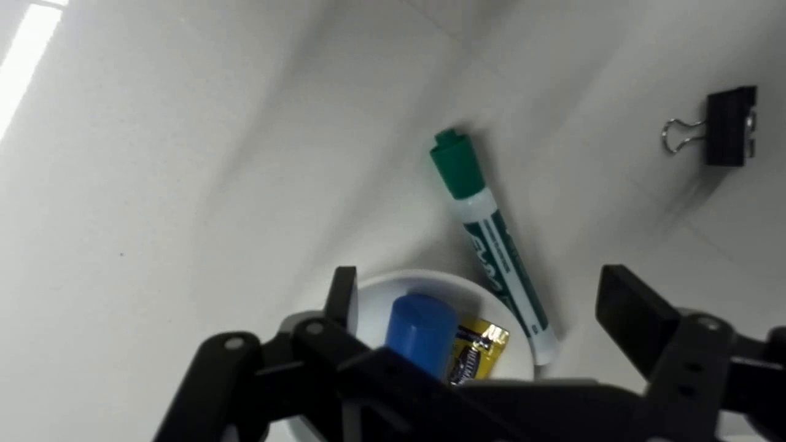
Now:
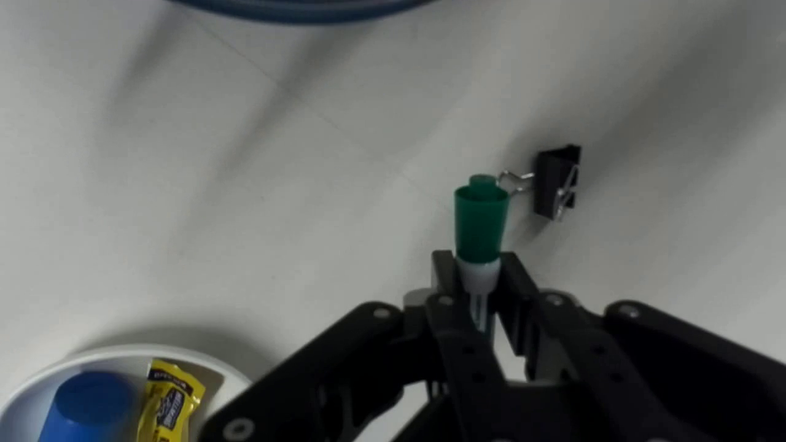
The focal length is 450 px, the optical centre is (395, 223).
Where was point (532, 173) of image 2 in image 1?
[702, 120]
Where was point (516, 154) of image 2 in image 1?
[683, 100]
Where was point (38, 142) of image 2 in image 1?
[247, 103]
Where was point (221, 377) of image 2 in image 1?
hidden
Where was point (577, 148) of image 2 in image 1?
[752, 89]
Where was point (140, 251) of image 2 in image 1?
[319, 211]
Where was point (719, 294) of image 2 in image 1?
out of view
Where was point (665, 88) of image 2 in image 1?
out of view
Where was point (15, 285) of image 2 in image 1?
[212, 246]
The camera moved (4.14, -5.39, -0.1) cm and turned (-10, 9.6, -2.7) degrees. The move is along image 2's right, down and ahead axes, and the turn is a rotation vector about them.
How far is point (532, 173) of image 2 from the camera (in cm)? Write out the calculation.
In image 1: (702, 120)
Lens distortion: small
Corrected for the turn = (702, 120) rotated by (10, -9.6, 2.7) degrees = (620, 60)
Parallax in y = 60 - 173 = -113 px
Pixels from centre = 60 - 223 = -163 px
Depth = (focal length * move down - pixels from centre * move ahead) / parallax = (450 * (-5.39) - (-163) * (-0.1)) / (-113) = (-2425.5 - 16.3) / (-113) = -2441.8 / (-113) = 21.6 cm
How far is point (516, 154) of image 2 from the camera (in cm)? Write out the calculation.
In image 1: (683, 100)
Lens distortion: small
Corrected for the turn = (683, 100) rotated by (10, -9.6, 2.7) degrees = (606, 38)
Parallax in y = 38 - 154 = -116 px
Pixels from centre = 38 - 223 = -185 px
Depth = (focal length * move down - pixels from centre * move ahead) / parallax = (450 * (-5.39) - (-185) * (-0.1)) / (-116) = (-2425.5 - 18.5) / (-116) = -2444 / (-116) = 21.1 cm
